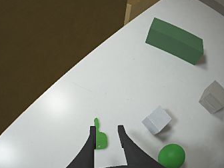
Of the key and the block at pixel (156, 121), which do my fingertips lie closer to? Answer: The key.
